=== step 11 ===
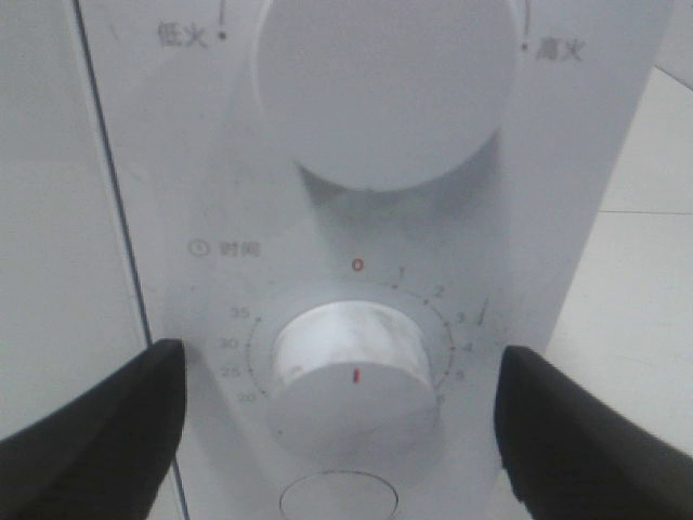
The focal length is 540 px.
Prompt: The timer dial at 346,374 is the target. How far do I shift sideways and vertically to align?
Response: Left: 0 millimeters, then up: 9 millimeters

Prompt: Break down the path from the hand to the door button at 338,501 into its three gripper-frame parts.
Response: Left: 2 millimeters, then down: 57 millimeters, then forward: 21 millimeters

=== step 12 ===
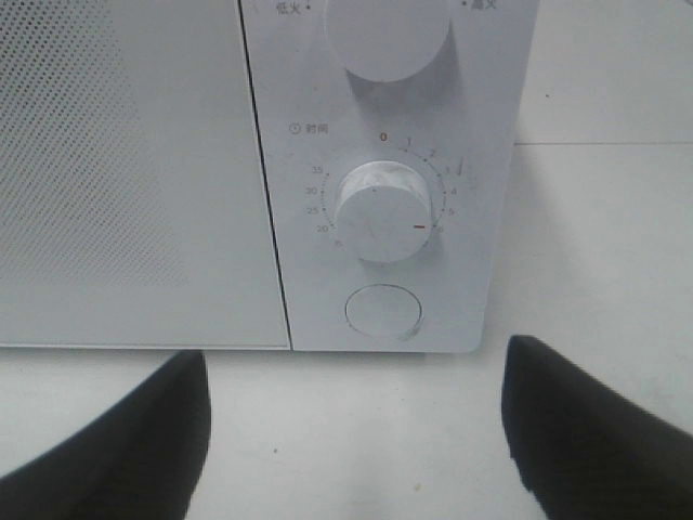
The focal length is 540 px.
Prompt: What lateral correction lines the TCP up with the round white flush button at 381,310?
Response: Right: 19 millimeters

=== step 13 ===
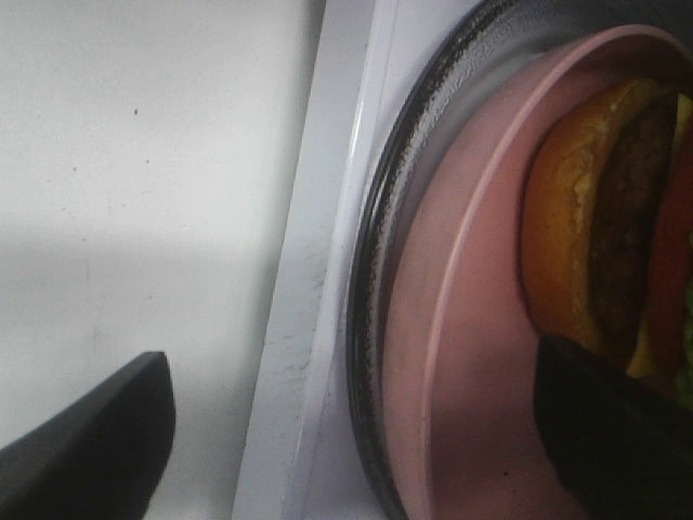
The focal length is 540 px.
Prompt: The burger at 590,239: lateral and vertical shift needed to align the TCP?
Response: Right: 82 millimeters, then up: 8 millimeters

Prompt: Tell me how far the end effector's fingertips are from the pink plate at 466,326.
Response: 85 millimeters

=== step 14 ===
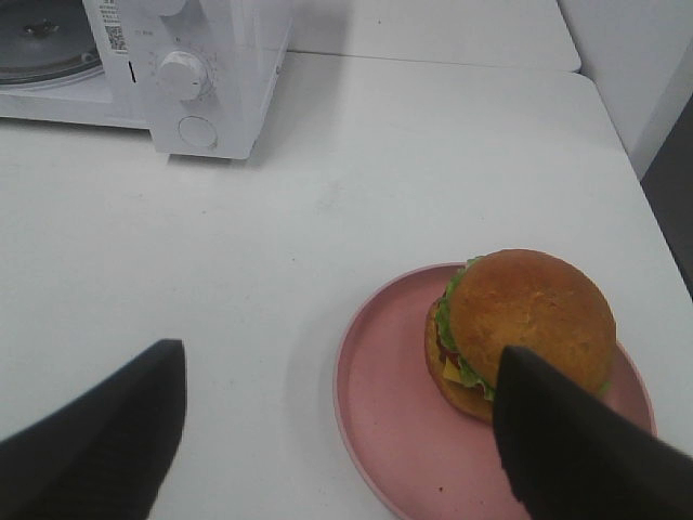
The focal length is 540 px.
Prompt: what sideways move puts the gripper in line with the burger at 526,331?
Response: Right: 104 millimeters

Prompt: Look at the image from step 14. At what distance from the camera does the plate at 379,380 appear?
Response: 380 millimeters

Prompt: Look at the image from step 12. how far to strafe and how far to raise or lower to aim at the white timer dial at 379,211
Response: Right: 14 millimeters, then up: 11 millimeters

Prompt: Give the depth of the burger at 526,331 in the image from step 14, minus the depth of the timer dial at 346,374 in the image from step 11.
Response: 198 millimeters

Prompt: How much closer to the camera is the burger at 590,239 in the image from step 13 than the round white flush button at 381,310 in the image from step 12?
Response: 69 millimeters

